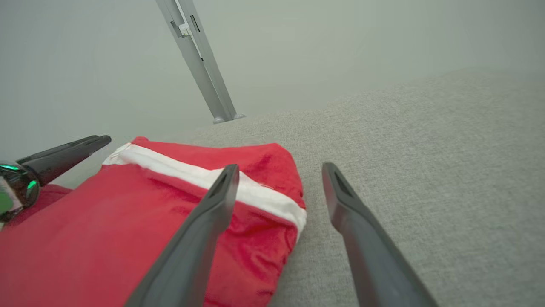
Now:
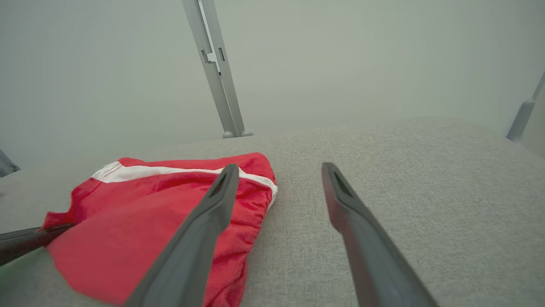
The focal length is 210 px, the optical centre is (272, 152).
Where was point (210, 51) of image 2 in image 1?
[181, 21]
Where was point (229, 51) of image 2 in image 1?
[202, 20]
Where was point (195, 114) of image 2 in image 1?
[178, 101]
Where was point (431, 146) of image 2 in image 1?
[487, 108]
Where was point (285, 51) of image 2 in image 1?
[272, 10]
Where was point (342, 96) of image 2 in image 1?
[346, 59]
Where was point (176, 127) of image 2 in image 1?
[159, 118]
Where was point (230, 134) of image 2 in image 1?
[221, 120]
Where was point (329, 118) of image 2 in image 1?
[333, 88]
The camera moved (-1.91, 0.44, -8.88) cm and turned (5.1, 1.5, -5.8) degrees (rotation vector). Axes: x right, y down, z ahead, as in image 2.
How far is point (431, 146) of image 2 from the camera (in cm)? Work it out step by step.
In image 1: (487, 108)
Lens distortion: too large to triangulate
Depth by eye ≈ 29.3 cm
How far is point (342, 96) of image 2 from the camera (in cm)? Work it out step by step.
In image 1: (346, 59)
Lens distortion: small
Without the rotation = (346, 59) rotated by (-5.1, -1.5, 5.8) degrees = (345, 88)
Shift in y = 88 - 96 = -8 px, too small to triangulate
Depth by eye ≈ 63.8 cm
